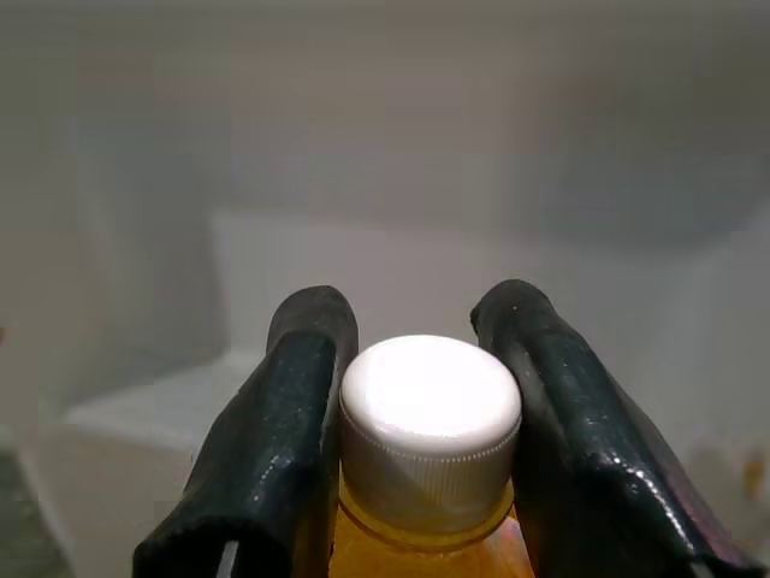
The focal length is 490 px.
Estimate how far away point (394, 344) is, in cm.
7.8
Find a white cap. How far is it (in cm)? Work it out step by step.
Position in the image: (431, 406)
Edge pixels: (430, 336), (430, 532)
Span in pixels = 532 - 336 = 196 px
Physical span ≈ 2.8 cm
Depth = focal length · physical span / span in pixels = 490 · 2.8 / 196 = 7.0 cm
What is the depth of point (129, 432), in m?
0.262
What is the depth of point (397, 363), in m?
0.074
